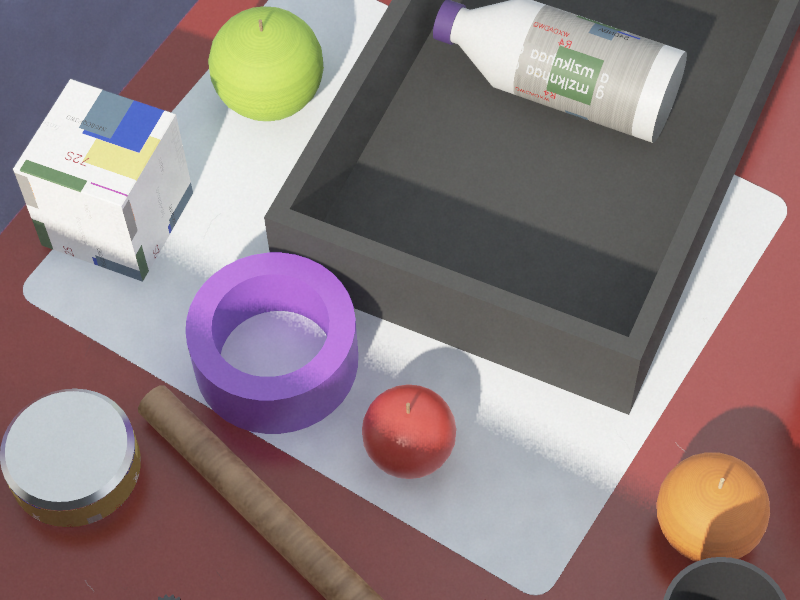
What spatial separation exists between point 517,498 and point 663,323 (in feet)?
0.487

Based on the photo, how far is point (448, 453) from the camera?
3.585 ft

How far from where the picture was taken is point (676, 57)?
47.17 inches

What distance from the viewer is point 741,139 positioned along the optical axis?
118.2 centimetres

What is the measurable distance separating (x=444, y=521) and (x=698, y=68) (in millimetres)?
403

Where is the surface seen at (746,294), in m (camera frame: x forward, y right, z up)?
(1.182, 0.235, 0.004)

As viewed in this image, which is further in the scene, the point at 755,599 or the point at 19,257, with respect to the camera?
the point at 19,257

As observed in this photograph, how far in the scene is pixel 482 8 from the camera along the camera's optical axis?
1242 mm

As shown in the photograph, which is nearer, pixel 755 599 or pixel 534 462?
pixel 755 599

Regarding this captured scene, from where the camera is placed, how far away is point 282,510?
1082mm

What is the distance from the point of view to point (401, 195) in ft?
4.015

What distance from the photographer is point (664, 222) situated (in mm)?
1208

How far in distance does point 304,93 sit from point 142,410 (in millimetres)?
257

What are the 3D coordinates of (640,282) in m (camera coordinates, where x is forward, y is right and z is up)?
(1.184, 0.163, 0.012)

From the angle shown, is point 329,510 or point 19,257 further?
point 19,257

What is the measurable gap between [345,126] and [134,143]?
0.474 ft

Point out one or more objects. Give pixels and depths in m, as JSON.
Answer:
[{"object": "bottle", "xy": [568, 62], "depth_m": 1.204}, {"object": "box", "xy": [105, 179], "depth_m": 1.124}]

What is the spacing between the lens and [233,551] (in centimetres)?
109.5
